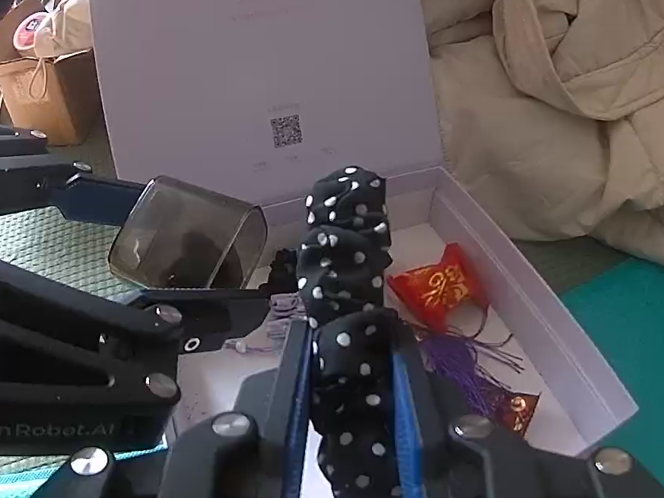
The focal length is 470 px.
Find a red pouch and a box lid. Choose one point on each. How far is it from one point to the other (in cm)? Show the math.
Red pouch: pixel (428, 291), depth ≈ 29.5 cm
Box lid: pixel (259, 37), depth ≈ 28.4 cm
Offset across the image ≈ 19.5 cm
Depth offset = 29.5 - 28.4 = 1.1 cm
Total distance = √(offset across the image² + depth offset²) = √(19.5² + 1.1²) = 19.5 cm
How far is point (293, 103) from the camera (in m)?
0.30
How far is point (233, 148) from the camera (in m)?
0.29
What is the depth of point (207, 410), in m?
0.26
